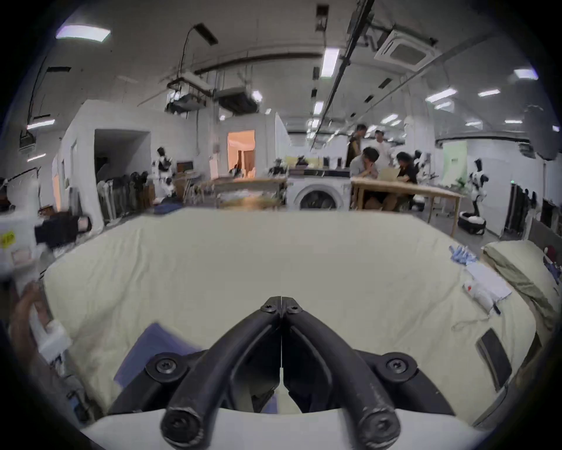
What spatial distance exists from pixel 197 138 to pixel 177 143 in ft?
2.999

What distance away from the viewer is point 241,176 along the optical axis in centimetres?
365.9

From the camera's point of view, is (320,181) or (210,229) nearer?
(210,229)

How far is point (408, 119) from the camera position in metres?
4.340

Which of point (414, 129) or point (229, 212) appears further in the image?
point (414, 129)

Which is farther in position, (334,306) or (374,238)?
(374,238)

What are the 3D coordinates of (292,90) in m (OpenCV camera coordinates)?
(0.559, -6.339, 6.188)

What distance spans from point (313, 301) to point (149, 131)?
5.738 m

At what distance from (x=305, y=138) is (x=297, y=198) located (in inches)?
280.62

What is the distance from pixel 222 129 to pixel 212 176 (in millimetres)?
2005

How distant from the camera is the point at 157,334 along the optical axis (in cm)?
20.5

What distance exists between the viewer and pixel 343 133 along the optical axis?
7.107 m

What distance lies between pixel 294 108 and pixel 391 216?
8074 mm

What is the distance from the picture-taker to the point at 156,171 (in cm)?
293.4

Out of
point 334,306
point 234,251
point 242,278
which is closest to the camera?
point 334,306

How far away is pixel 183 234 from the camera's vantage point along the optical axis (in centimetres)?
65.9

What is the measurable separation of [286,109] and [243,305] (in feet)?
28.494

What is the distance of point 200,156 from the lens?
5.483 metres

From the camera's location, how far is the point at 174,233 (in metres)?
0.664

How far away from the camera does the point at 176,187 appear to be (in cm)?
400.1

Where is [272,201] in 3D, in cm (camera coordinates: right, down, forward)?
(-10.8, -28.2, 199.4)

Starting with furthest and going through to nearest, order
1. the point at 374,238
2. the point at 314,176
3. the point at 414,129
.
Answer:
1. the point at 414,129
2. the point at 314,176
3. the point at 374,238

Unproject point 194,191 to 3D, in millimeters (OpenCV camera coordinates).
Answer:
(-2407, -941, 4162)
